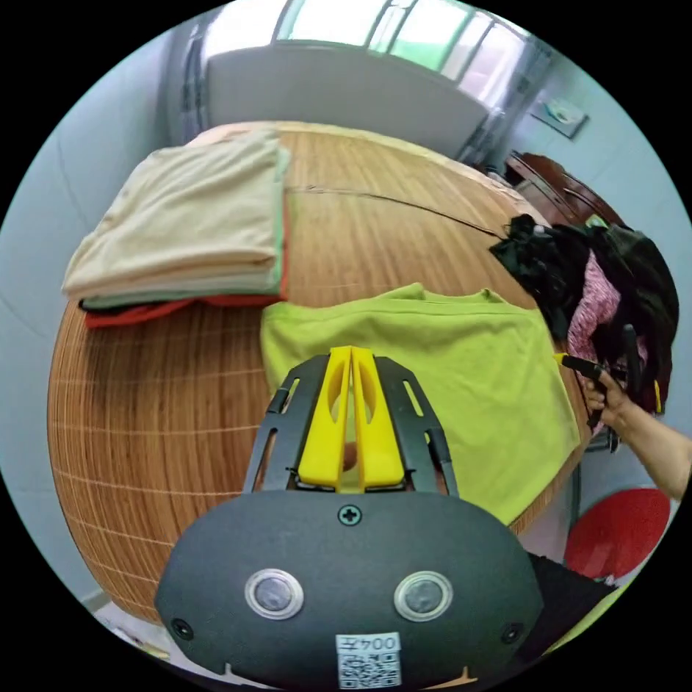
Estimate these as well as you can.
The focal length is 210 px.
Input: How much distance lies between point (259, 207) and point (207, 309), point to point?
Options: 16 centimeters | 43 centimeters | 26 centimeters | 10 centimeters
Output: 16 centimeters
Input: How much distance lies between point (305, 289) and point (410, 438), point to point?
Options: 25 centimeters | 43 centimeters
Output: 25 centimeters
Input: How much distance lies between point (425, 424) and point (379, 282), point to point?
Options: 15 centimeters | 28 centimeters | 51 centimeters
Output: 28 centimeters
